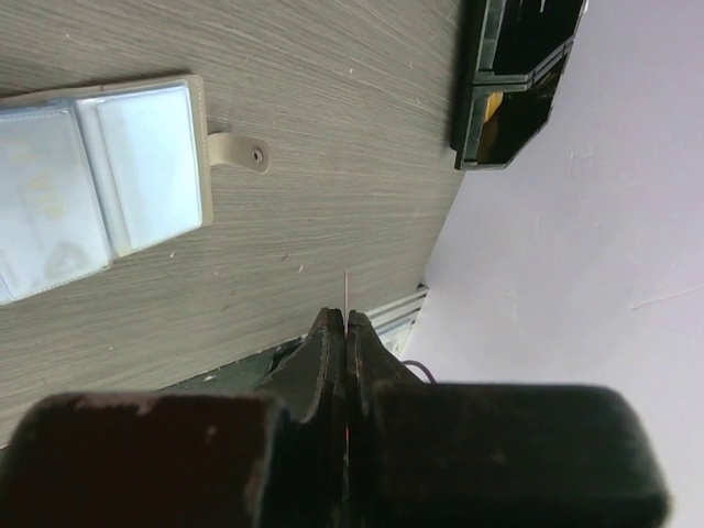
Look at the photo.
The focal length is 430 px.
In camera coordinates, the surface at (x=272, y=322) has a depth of 17.7 inches.
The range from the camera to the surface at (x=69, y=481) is 1.2 inches.
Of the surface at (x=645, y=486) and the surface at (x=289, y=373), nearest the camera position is the surface at (x=645, y=486).
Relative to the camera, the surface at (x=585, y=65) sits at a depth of 24.5 inches.
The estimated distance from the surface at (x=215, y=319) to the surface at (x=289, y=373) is 12.1 inches.
